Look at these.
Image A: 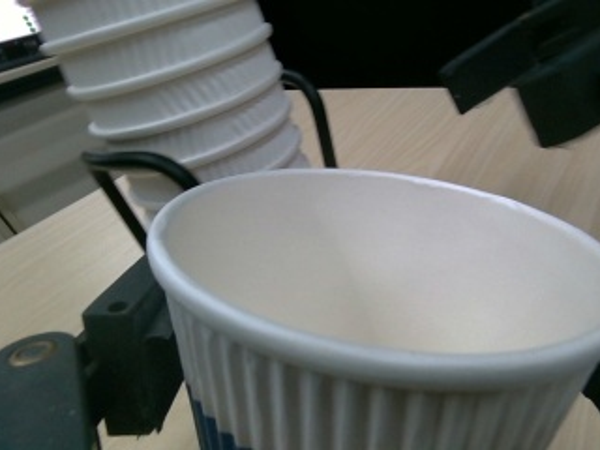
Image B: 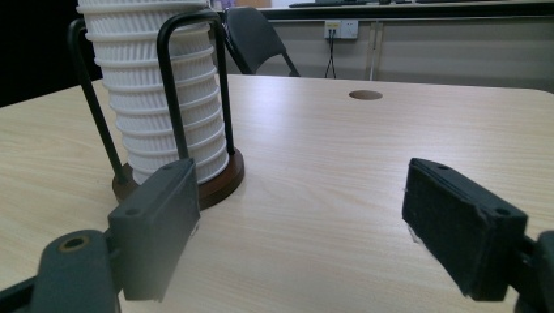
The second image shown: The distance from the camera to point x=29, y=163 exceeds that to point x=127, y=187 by 6.6 centimetres.
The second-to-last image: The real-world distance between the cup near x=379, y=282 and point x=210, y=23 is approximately 9.9 centimetres.
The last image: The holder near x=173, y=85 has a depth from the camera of 16.6 centimetres.
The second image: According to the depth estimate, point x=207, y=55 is 19.1 centimetres from the camera.
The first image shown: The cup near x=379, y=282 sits 8.9 centimetres from the camera.
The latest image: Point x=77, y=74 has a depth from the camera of 18.4 centimetres.
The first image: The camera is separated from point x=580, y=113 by 10.5 centimetres.
